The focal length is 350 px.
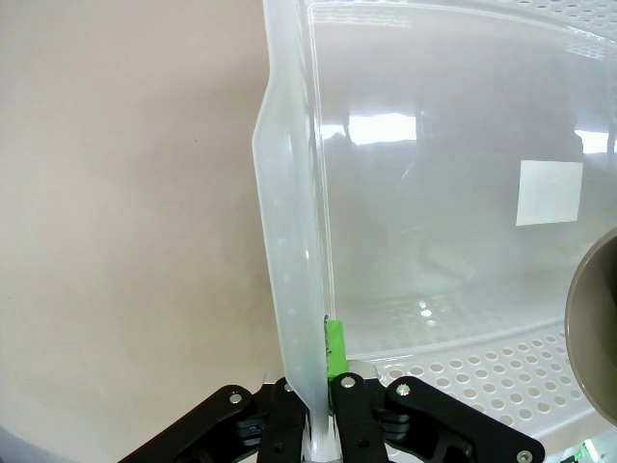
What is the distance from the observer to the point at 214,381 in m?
0.213

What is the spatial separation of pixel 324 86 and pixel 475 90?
0.080m

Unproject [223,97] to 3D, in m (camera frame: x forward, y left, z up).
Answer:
(0.158, 0.041, 0.067)

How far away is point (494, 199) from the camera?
0.579 ft

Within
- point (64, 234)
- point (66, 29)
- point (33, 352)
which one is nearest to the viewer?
point (66, 29)

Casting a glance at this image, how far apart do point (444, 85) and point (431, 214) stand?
69 millimetres

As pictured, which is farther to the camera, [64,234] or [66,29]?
[64,234]

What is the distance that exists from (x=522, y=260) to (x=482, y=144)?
0.079 m

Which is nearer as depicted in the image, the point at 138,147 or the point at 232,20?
the point at 232,20

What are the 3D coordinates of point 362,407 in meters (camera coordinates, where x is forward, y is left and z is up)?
(0.089, -0.015, -0.048)

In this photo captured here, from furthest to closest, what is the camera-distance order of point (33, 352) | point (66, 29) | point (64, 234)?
1. point (33, 352)
2. point (64, 234)
3. point (66, 29)

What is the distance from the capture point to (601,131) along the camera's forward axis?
0.150 m

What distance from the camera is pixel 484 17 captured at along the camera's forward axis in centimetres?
14.3

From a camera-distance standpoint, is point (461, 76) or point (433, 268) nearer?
point (461, 76)

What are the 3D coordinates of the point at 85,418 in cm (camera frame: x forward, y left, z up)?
(24.2, 20.3, -16.5)

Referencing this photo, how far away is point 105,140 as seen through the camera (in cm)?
16.5

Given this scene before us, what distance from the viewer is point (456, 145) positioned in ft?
0.549

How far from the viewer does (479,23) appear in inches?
5.70

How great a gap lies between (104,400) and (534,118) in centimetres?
36.4

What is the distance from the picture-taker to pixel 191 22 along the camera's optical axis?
0.472 feet

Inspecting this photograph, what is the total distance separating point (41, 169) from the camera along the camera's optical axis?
17.1 cm

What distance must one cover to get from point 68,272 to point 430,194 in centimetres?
22.8

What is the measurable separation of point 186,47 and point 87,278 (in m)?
0.152
